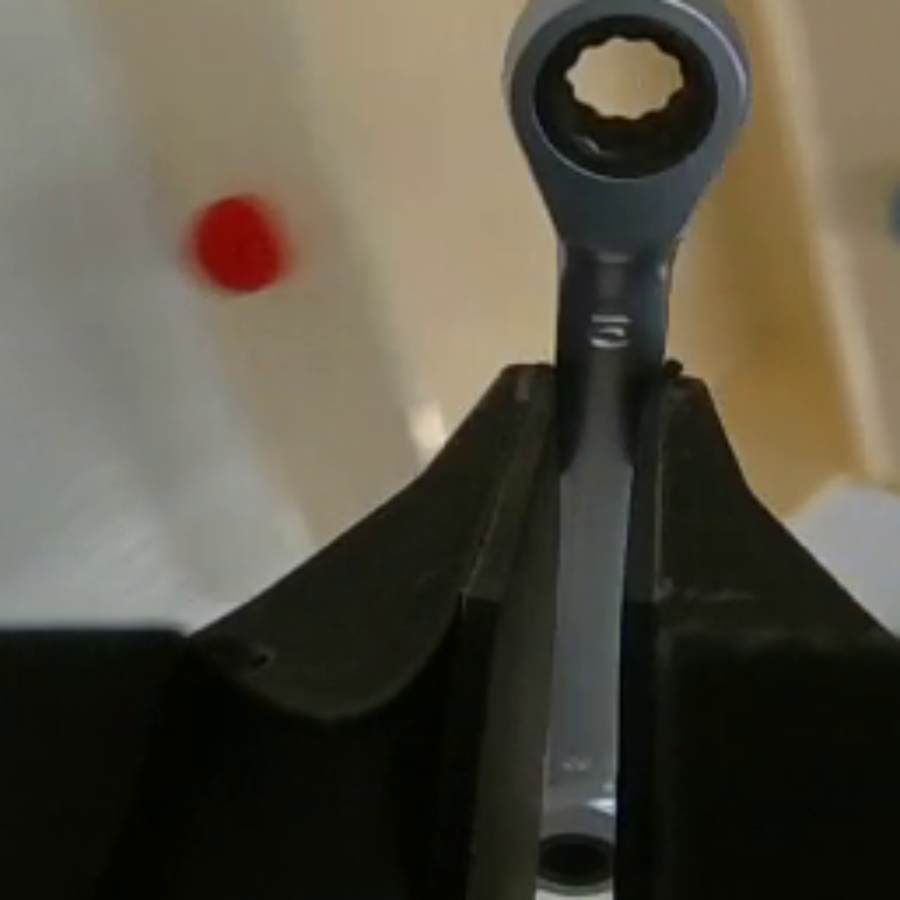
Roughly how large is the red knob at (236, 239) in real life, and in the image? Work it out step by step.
Real size ≈ 1.9 cm
Edge pixels: (224, 197), (251, 291)
Size in pixels = √((251 - 224)² + (291 - 197)²) = 98 px
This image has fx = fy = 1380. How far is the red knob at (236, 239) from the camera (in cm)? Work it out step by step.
Distance from the camera = focal length · real size / size in pixels = 1380 · 1.9 / 98 = 26.8 cm
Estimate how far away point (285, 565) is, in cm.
31.7
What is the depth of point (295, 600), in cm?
8.5
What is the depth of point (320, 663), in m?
0.07
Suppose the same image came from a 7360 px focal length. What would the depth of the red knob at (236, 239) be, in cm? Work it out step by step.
Distance from the camera = focal length · real size / size in pixels = 7360 · 1.9 / 98 = 142.7 cm
